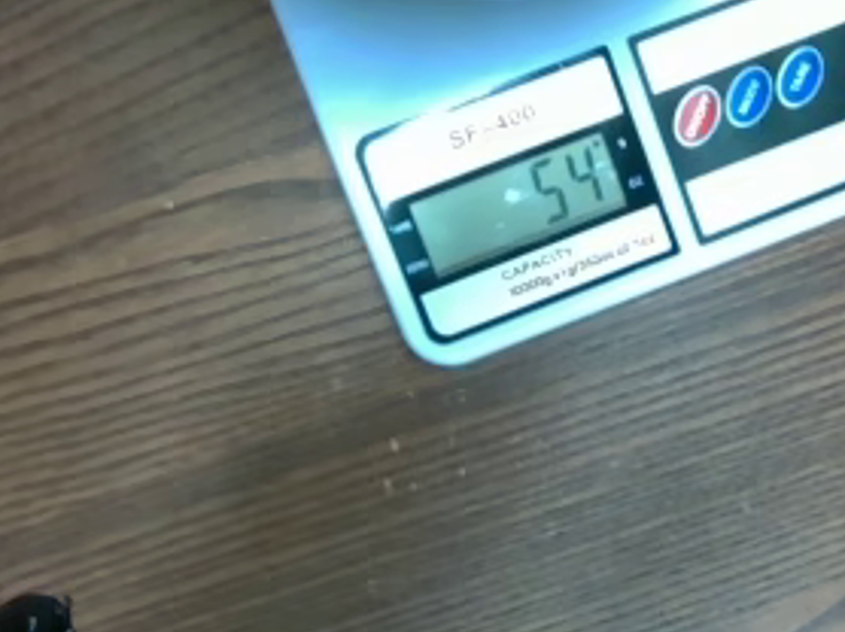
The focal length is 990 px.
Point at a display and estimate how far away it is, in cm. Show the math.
Position in the image: (551, 192)
Edges: (423, 240), (611, 170)
Apparent span = sqrt((611 - 423)^2 + (240 - 170)^2) = 201 px
Physical span: about 5.1 cm
Depth = focal length * physical span / apparent span = 990 * 5.1 / 201 = 25.1 cm
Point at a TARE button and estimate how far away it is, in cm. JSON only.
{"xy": [800, 74], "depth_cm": 25.3}
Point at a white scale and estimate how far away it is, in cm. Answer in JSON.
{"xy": [618, 104], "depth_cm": 24.9}
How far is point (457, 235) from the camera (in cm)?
24.9
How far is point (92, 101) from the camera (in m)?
0.260
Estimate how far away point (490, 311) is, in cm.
25.2
